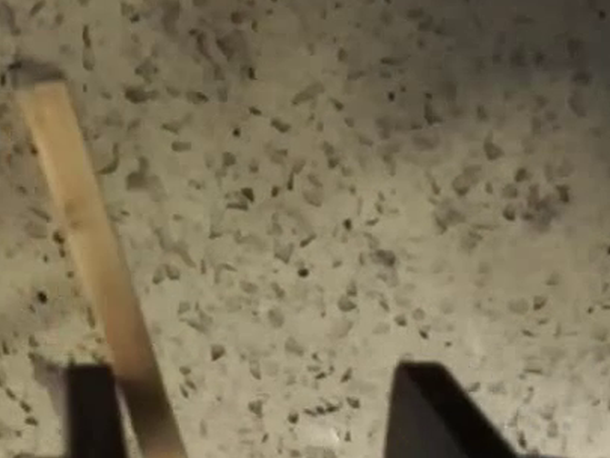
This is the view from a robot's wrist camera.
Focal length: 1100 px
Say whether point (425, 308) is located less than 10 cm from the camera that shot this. No
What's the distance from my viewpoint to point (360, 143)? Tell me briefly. Looks like 24.3 cm.
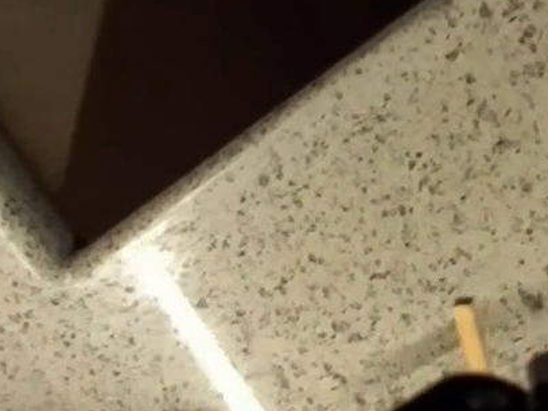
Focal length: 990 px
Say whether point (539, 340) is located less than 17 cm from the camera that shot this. No
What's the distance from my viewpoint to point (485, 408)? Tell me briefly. Looks like 11.5 cm.
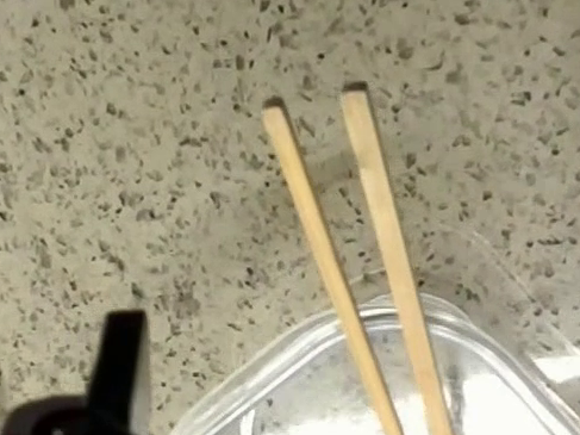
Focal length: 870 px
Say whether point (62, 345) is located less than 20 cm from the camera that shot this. No
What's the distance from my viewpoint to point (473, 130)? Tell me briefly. Looks like 28.7 cm.
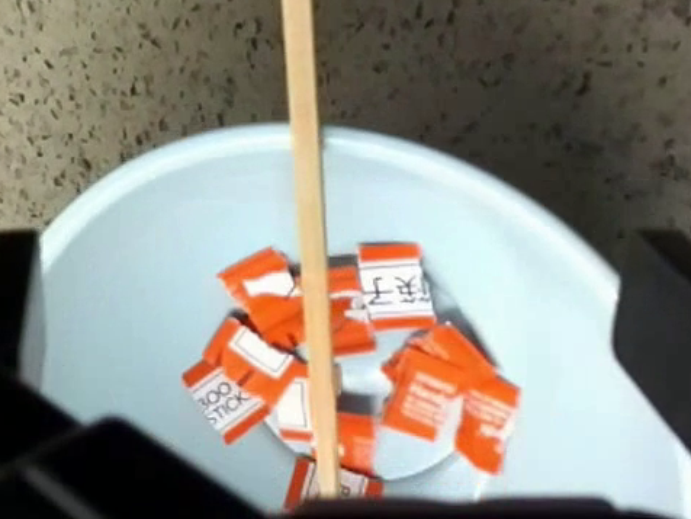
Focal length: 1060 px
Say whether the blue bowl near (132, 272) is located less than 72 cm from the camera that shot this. Yes
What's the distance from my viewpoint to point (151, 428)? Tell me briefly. Looks like 31.6 cm.
